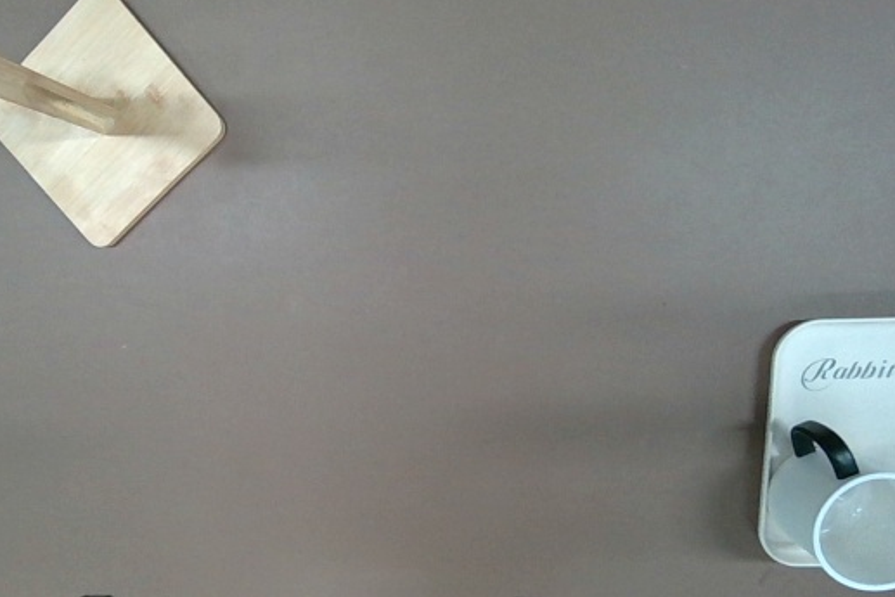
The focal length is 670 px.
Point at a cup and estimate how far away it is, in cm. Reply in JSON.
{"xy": [852, 514], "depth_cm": 57.8}
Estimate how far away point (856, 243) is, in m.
0.54
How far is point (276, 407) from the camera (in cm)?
62.1
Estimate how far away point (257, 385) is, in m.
0.62
